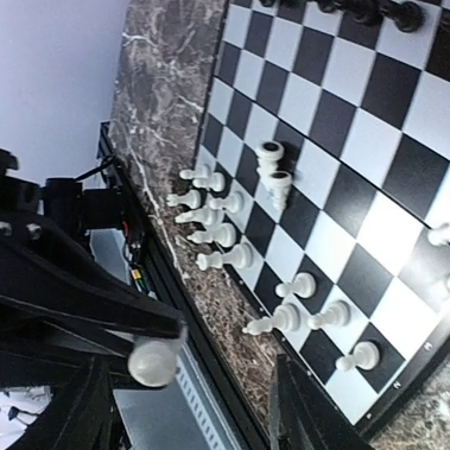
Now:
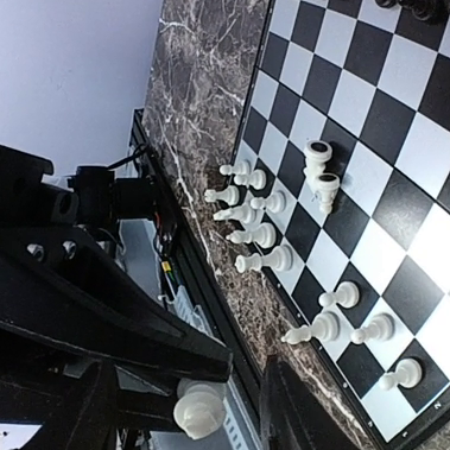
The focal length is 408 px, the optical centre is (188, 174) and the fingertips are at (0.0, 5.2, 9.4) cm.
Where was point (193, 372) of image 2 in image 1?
[146, 329]
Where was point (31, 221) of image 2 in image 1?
out of view
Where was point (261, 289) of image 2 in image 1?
[226, 288]
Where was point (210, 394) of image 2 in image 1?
[162, 348]
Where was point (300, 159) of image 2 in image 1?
[254, 159]
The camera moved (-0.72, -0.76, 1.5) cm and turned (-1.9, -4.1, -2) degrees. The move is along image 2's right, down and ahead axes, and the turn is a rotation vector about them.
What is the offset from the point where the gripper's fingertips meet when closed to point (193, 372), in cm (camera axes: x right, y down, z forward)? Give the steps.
Match in image 1: (146, 329)
Lens distortion: too large to triangulate
Depth ≈ 9.9 cm
Right of the camera ≈ 0.1 cm
Down from the camera ≈ 5.2 cm
From the fingertips = (right, down, depth) − fingertips = (0.1, 5.2, 9.9) − (0.0, 5.2, 9.4) = (0.1, 0.0, 0.5) cm
If I closed now, would that point be between the fingertips? yes
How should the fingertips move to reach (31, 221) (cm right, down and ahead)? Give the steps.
Match in image 1: out of view, so can't triangulate
Depth ≈ 13.7 cm
Right of the camera ≈ -5.6 cm
Down from the camera ≈ 1.7 cm
From the fingertips = (right, down, depth) − fingertips = (-5.6, 1.7, 13.7) − (0.0, 5.2, 9.4) = (-5.6, -3.5, 4.3) cm
If I closed now, would that point be between the fingertips? no
